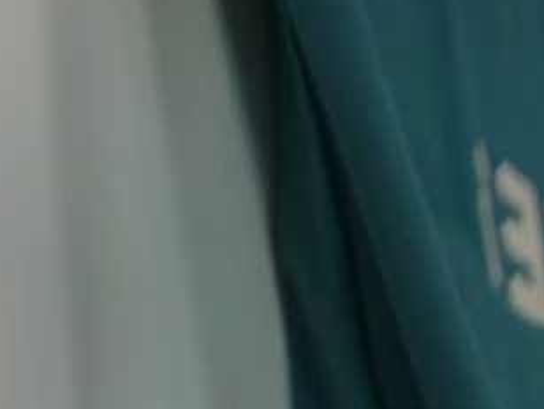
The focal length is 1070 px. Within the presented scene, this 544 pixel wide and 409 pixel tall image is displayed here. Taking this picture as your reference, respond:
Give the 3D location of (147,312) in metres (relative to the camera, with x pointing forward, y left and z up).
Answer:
(0.203, 0.024, -0.021)

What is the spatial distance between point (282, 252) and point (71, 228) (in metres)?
0.06

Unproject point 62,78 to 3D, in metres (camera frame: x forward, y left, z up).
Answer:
(0.203, 0.039, 0.023)

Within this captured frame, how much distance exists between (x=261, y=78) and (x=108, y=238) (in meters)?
0.07

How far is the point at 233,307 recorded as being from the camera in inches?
8.85

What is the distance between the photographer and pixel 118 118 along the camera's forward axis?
212 millimetres

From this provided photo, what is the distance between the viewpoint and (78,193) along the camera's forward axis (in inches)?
7.75

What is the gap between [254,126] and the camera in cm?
25.1

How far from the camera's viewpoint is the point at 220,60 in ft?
0.81

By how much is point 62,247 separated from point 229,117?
0.219 ft

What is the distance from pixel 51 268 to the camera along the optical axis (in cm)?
18.7

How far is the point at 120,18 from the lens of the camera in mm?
222

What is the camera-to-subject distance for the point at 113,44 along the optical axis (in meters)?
0.22

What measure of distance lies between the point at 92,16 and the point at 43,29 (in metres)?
0.01

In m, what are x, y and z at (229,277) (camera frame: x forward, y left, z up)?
(0.227, 0.009, -0.015)

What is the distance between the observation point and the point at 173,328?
208mm
